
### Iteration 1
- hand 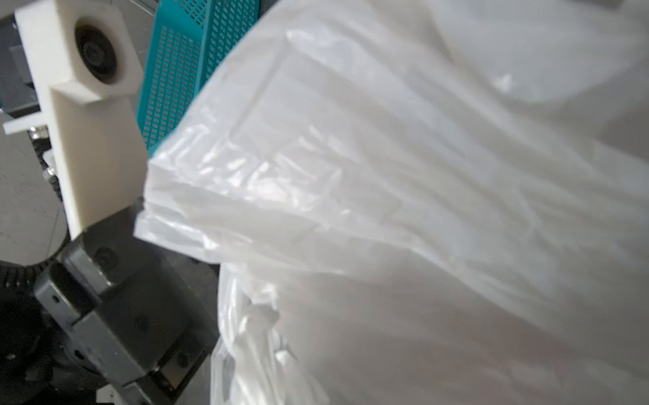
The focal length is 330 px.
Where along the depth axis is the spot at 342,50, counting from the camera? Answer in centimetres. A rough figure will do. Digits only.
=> 7
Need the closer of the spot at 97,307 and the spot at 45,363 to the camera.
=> spot at 97,307
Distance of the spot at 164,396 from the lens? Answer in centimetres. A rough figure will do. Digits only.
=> 11
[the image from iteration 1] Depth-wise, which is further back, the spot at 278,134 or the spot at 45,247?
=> spot at 45,247

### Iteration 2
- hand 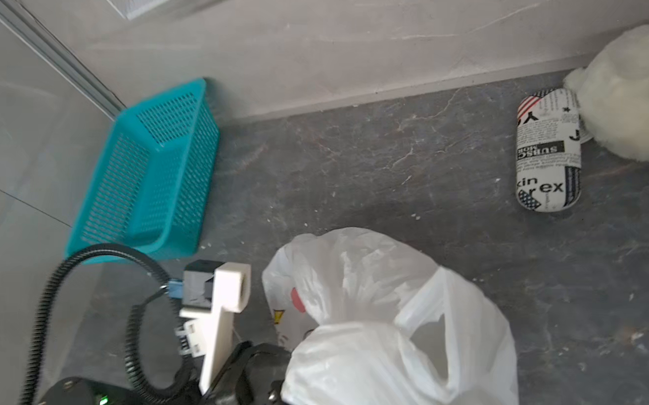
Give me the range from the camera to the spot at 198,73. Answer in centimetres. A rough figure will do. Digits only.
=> 66
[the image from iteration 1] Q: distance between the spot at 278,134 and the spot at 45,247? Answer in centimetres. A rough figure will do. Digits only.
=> 74
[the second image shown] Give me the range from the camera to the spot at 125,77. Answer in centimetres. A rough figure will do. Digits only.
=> 71
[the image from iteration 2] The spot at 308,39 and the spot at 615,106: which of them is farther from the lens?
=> spot at 308,39
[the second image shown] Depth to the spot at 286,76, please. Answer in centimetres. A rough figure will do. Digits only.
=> 63
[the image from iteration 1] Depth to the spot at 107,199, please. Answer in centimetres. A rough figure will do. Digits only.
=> 12
